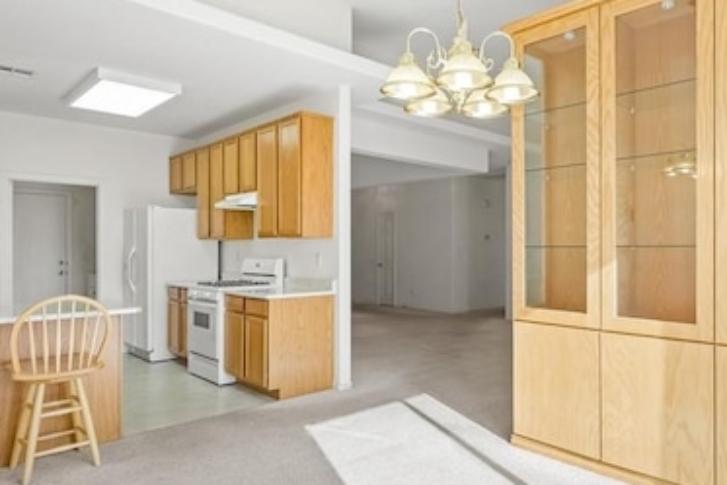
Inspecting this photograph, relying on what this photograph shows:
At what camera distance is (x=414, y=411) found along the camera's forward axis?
13.2ft

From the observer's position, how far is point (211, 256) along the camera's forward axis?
6601mm

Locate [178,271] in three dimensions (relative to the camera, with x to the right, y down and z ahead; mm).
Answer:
(-2016, 336, 6349)

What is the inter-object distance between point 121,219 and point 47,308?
323cm

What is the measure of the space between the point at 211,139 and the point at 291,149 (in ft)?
7.28

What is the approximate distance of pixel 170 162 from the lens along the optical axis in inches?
279

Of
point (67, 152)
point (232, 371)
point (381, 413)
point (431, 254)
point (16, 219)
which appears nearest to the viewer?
point (381, 413)

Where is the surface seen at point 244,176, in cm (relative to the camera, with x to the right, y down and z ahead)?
(-115, -66, 562)

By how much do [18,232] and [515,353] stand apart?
776cm

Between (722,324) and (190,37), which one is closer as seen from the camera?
(722,324)

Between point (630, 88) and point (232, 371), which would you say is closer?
point (630, 88)

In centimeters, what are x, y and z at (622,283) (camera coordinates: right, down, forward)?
(140, 22, 273)

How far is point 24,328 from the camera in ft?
11.7

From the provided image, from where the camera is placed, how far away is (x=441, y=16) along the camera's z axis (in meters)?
4.17

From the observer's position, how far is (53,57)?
4.22 meters

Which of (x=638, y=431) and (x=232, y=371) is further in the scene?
(x=232, y=371)

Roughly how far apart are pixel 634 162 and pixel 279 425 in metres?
2.88

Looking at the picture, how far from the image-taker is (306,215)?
478 cm

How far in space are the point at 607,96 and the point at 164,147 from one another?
572 cm

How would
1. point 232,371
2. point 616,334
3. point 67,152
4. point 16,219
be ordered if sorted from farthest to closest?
point 16,219 > point 67,152 > point 232,371 > point 616,334

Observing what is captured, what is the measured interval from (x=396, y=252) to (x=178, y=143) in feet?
18.1

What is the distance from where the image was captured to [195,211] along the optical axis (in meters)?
6.45

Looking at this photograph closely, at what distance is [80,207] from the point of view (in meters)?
8.79
